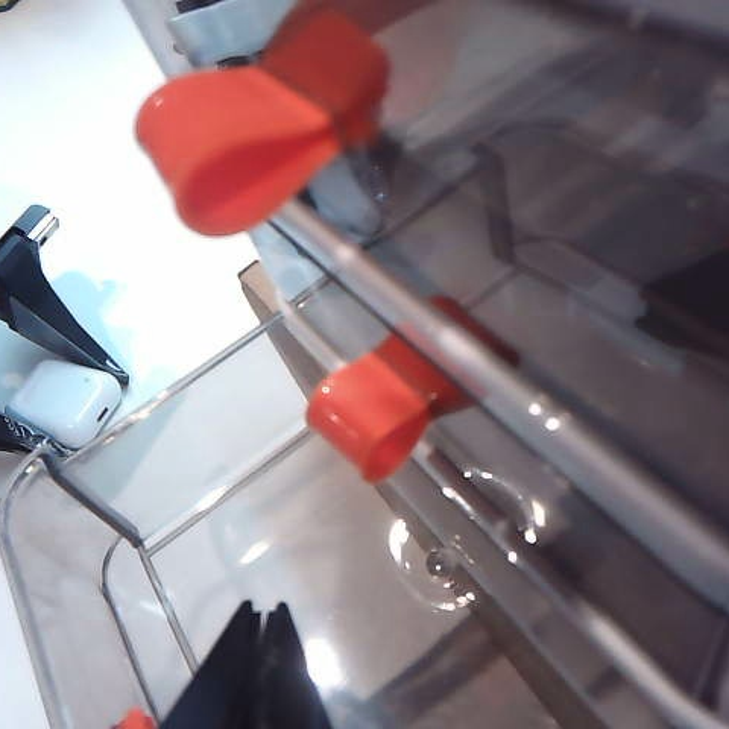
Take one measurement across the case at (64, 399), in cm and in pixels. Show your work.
Actual size ≈ 4.1 cm
Edges: (44, 435), (85, 366)
Apparent size = √((85 - 44)² + (435 - 366)²) = 80 px
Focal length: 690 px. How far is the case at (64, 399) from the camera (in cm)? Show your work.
Depth = focal length × actual size / apparent size = 690 × 4.1 / 80 = 35.4 cm
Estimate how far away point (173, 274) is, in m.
0.418
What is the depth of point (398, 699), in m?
0.239
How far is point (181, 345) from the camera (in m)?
0.378
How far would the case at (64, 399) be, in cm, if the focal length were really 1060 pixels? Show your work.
Depth = focal length × actual size / apparent size = 1060 × 4.1 / 80 = 54.3 cm
